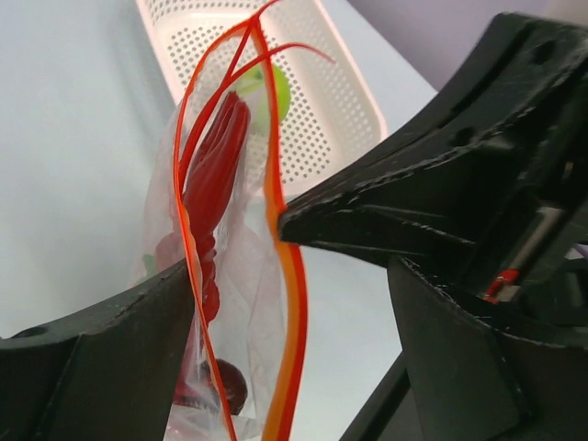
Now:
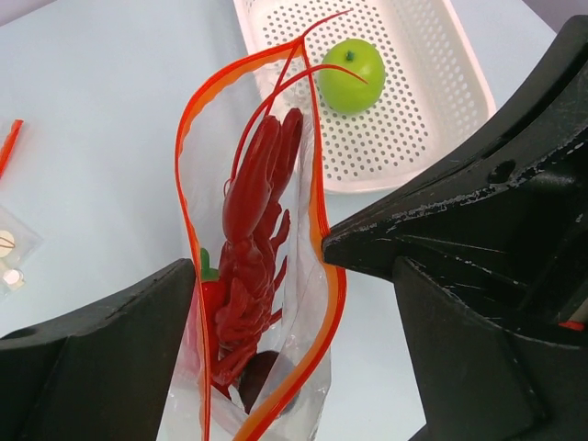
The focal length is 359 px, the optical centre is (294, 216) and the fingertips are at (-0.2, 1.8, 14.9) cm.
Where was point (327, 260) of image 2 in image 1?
[284, 238]
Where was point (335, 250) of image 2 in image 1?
[295, 226]
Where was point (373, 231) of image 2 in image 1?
[337, 201]
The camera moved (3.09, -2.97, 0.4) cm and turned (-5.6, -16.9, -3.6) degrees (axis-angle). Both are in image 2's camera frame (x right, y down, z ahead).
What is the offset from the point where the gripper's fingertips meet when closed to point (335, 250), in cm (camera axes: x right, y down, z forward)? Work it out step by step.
In image 1: (295, 226)
Lens distortion: small
With the camera's turn undone = (295, 226) rotated by (5.6, 16.9, 3.6) degrees = (405, 194)
Disparity in x = 405 - 335 = 70 px
Pixels from centre = 405 - 294 = 111 px
Depth = (focal length * move right - pixels from centre * move ahead) / disparity = (359 * 3.09 - 111 * 0.4) / 70 = (1109.31 - 44.4) / 70 = 1064.91 / 70 = 15.2 cm
Right of the camera = (x - centre x) * depth / focal length = (335 - 294) * 15.2 / 359 = 1.7 cm
Down from the camera = (y - centre y) * depth / focal length = (250 - 216) * 15.2 / 359 = 1.4 cm
Offset = (right, down, depth) - fingertips = (1.7, 1.4, 15.2) - (-0.2, 1.8, 14.9) = (1.9, -0.4, 0.3) cm
Between the fingers? yes
